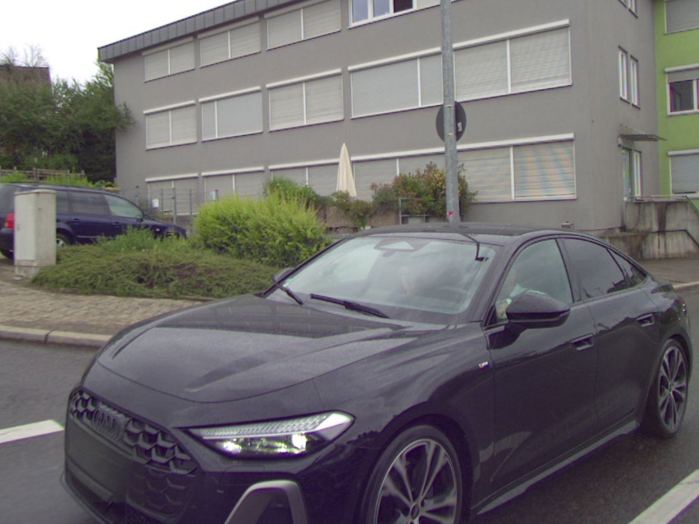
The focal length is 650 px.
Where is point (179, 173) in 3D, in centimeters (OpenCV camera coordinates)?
(-784, -389, 2885)

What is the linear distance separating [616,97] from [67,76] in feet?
82.0

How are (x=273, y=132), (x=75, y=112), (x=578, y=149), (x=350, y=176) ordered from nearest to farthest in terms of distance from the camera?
(x=578, y=149) → (x=350, y=176) → (x=273, y=132) → (x=75, y=112)

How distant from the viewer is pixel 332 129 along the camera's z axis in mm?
24073

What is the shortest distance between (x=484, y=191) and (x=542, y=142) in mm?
2272

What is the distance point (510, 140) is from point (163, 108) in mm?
16573

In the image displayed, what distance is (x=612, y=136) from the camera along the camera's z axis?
2076cm

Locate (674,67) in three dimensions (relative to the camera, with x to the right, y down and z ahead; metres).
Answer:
(12.71, -7.47, 26.89)

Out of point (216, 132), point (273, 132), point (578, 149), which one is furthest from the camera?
point (216, 132)

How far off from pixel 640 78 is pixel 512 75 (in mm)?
7065

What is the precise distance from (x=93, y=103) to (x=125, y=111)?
1.75m

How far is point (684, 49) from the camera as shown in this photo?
87.7 feet

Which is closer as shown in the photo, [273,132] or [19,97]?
[273,132]

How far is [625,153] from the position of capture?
72.4 feet

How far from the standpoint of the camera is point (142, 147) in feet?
99.6

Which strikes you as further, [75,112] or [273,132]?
[75,112]

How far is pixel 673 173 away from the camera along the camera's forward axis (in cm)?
2736

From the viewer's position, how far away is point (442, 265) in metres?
4.83

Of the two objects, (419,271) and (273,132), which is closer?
(419,271)

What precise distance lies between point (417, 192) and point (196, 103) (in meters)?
13.9

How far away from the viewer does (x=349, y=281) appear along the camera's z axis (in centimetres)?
473

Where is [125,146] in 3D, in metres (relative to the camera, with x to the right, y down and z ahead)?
(-11.27, -5.57, 31.10)

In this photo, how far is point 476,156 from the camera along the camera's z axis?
2119cm
